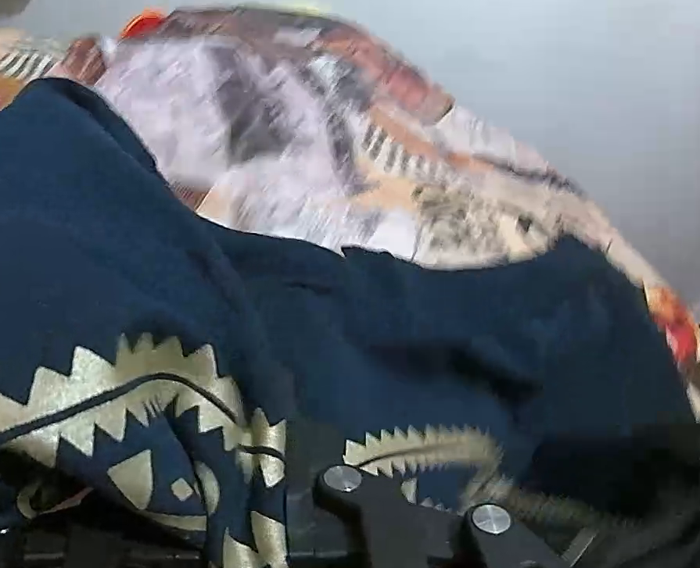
From this vantage point, how far off is the point at (339, 26)? A rough figure will do. Tell me briefly. Answer: 62 cm or so.
From this vantage point, how far off is the point at (136, 369)? A rough figure will do. Tell me briefly. Answer: 7 cm or so.
From this vantage point, how far off is the point at (369, 326)? A rough figure will do. Tell me briefly. Answer: 23 cm or so.
From this vantage point, how far off is the point at (81, 352)? A rough figure will do. Tell me briefly. Answer: 6 cm or so.
From this vantage point, how far off is the point at (454, 153)? A rough figure will do. Tell me briefly. Answer: 58 cm or so.
From this vantage point, how far off is the point at (493, 80)? A rough figure will do. Tell me briefly. Answer: 134 cm or so.
